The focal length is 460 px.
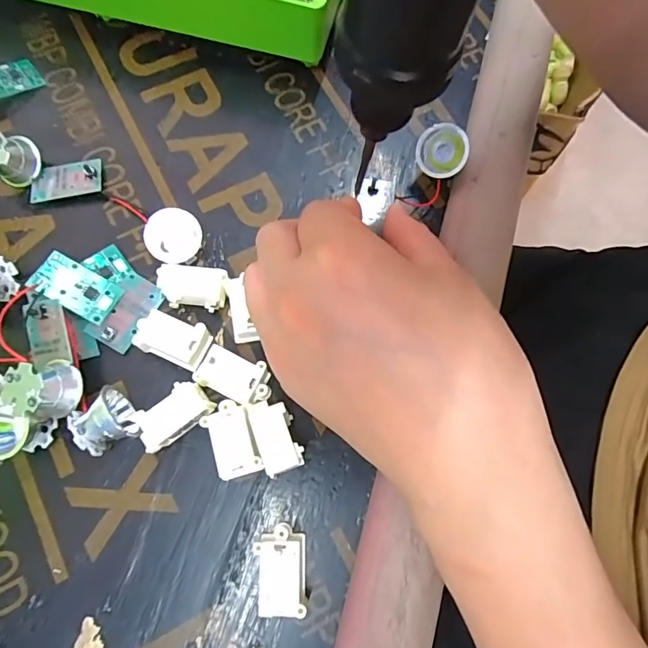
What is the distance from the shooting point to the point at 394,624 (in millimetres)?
162

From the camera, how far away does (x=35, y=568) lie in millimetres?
174

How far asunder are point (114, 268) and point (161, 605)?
137 mm

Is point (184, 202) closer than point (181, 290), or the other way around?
point (181, 290)

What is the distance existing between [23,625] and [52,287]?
12.7cm

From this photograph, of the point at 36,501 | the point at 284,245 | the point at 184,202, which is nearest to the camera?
the point at 284,245

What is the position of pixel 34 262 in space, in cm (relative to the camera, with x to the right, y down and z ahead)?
(-13.0, -2.8, 20.8)

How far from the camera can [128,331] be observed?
19.8cm

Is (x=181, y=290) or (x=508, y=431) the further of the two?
(x=181, y=290)

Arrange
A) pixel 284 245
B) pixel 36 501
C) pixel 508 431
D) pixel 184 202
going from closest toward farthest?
pixel 508 431 → pixel 284 245 → pixel 36 501 → pixel 184 202

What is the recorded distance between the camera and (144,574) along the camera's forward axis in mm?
175

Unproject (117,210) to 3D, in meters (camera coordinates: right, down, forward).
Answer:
(-0.097, -0.053, 0.216)

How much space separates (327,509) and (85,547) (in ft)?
0.306

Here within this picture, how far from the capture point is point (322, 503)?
0.601 ft

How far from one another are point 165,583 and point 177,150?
19.2 centimetres

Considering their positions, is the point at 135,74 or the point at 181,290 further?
the point at 135,74

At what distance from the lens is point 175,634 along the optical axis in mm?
168

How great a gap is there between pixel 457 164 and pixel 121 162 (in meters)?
0.160

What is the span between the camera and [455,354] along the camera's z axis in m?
0.133

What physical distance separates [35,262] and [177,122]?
9.5 centimetres

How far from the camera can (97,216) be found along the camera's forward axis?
0.215m

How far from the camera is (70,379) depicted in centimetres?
18.1

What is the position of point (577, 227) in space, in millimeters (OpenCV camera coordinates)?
(568, -216, 1034)
